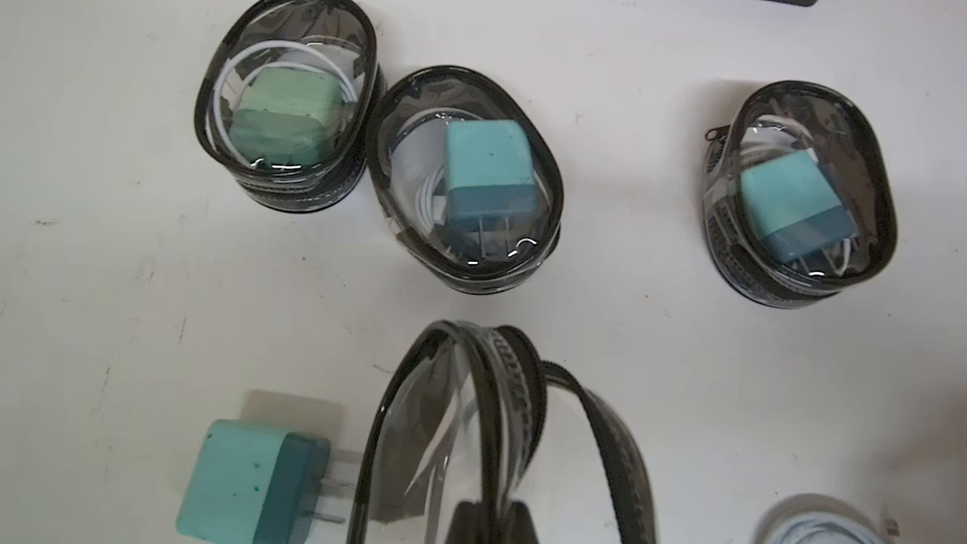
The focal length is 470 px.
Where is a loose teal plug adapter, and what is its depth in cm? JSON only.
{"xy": [249, 498], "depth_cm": 17.9}
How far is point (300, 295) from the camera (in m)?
0.23
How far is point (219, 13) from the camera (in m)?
0.28
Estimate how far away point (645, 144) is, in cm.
26.2
